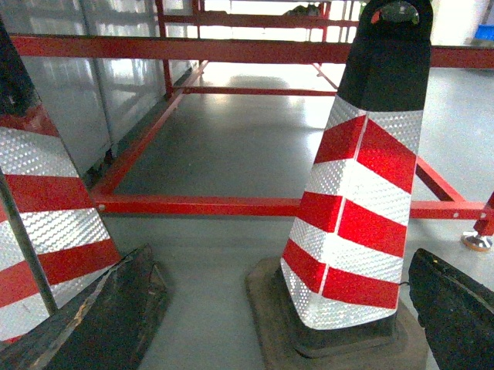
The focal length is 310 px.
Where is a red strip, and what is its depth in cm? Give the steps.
Location: (36, 193)
Opposite edges: (11, 193), (87, 193)
Span in pixels = 87 − 11 = 76 px
True span ≈ 12.1 cm
Depth = focal length × true span / span in pixels = 310 × 12.1 / 76 = 49.4 cm
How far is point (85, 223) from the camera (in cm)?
54.3
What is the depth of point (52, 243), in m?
0.48
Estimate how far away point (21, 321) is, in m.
0.48
